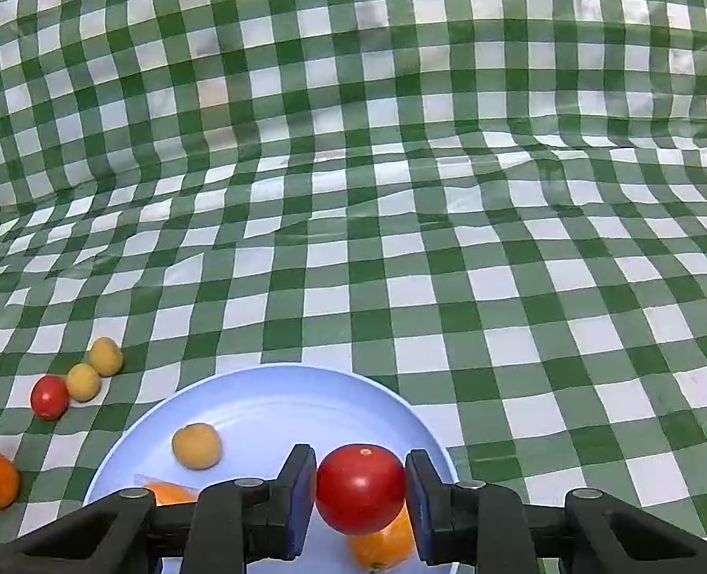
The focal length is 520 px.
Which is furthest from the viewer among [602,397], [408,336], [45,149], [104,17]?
[45,149]

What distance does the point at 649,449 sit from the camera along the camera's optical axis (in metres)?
0.256

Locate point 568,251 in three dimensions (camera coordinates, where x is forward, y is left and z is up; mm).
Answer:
(394, -170, 31)

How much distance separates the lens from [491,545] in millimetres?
72

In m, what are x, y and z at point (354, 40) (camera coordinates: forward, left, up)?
(0.523, 0.000, 0.266)

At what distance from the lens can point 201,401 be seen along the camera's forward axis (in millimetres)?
301

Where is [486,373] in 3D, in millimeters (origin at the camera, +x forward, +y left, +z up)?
(321, -84, -54)

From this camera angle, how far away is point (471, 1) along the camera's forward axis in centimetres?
49.8

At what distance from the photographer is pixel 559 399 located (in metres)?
0.297

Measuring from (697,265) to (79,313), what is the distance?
0.520 meters

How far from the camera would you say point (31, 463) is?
0.296 m

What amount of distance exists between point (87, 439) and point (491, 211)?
14.51 inches

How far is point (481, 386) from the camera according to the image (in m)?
0.314

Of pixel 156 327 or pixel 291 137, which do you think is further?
pixel 291 137

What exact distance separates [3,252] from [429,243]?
487 mm

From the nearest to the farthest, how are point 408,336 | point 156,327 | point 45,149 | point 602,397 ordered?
point 602,397, point 408,336, point 156,327, point 45,149

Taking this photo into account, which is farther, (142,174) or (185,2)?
(142,174)

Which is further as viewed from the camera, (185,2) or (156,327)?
(185,2)

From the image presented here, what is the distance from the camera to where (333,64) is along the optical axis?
0.535 meters

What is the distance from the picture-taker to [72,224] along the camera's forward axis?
0.533 m

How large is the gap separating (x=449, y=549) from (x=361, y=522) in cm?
4.0

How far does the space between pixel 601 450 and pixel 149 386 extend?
0.297m

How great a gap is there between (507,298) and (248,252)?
0.704 ft
